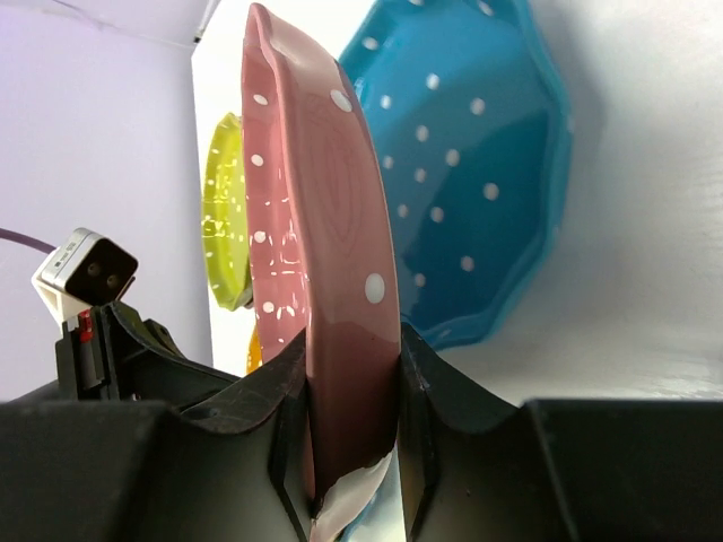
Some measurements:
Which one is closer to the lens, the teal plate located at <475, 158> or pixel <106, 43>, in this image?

the teal plate located at <475, 158>

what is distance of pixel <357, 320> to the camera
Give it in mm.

103 mm

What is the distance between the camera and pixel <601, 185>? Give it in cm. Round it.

17 cm

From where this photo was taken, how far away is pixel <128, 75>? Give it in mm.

666 mm

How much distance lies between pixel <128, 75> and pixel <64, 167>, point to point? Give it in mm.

171 mm

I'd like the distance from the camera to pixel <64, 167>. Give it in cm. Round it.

62 cm

